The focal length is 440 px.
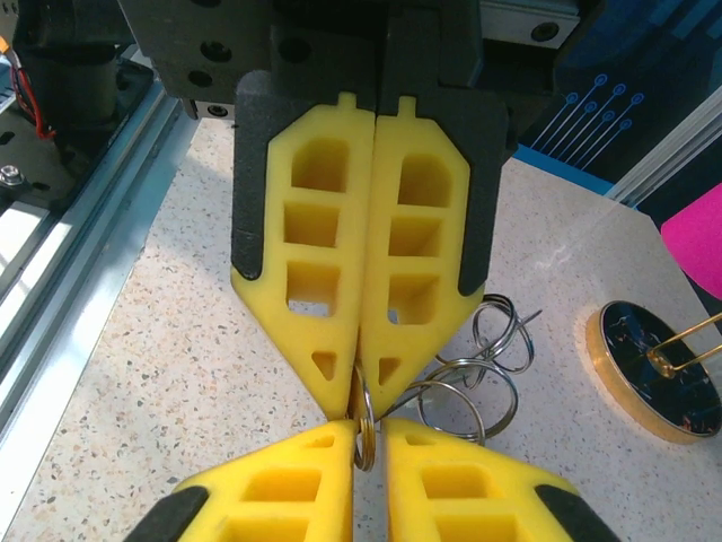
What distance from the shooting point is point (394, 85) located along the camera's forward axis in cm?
8.3

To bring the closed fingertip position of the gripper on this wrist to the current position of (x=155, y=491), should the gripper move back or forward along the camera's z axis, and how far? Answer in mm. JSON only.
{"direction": "forward", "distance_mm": 137}

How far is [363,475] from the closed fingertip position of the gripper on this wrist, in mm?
209

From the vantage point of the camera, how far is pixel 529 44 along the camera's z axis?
4.15 inches

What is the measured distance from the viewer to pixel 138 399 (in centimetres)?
25.3

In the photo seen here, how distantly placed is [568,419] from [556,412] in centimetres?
1.2

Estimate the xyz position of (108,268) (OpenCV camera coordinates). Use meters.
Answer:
(-0.174, -0.005, 0.300)

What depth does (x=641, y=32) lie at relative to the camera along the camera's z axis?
59.6 centimetres

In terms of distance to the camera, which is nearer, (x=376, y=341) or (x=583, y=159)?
(x=376, y=341)

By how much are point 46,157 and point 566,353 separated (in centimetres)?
47.7

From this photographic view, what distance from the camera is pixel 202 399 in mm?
269

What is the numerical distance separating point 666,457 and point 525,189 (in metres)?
0.364

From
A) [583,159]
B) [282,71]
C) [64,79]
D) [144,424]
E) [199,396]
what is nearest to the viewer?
[282,71]

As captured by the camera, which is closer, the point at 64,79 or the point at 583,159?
the point at 64,79

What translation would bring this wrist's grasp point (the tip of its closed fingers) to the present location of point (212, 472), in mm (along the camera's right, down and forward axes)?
(-25, -4, -25)

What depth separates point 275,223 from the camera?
8.2 cm

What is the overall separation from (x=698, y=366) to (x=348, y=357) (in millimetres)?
549

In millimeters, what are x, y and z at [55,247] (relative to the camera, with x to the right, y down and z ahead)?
(-203, -18, 289)

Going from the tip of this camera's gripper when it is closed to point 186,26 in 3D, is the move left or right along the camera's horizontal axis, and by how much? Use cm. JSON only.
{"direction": "left", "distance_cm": 3.7}

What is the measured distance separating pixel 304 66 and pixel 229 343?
0.802ft

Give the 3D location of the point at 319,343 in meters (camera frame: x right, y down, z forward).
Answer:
(-0.008, 0.013, 0.086)

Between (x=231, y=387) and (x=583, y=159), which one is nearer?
(x=231, y=387)

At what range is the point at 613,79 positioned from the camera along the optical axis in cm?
64.5

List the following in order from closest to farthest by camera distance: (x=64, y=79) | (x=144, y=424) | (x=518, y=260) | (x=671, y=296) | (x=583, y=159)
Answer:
(x=144, y=424) → (x=64, y=79) → (x=518, y=260) → (x=671, y=296) → (x=583, y=159)

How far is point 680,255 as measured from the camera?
1.071 feet

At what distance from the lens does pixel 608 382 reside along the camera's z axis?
42.6cm

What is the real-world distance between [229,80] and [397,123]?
4.7 cm
